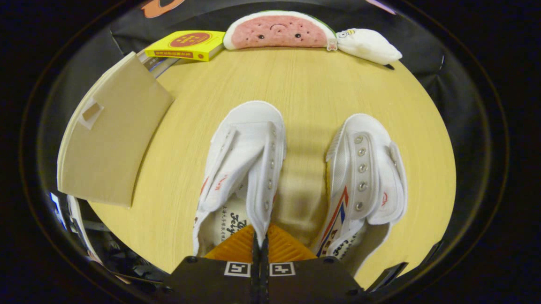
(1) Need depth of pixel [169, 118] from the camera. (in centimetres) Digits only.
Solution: 24.5
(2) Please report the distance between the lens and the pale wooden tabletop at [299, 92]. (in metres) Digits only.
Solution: 0.251
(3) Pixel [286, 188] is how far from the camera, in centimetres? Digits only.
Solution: 18.3
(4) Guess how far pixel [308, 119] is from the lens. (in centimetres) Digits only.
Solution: 22.6
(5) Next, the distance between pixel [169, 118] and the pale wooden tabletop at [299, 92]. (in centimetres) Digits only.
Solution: 25.7
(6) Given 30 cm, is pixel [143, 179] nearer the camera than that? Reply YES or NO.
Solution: YES.
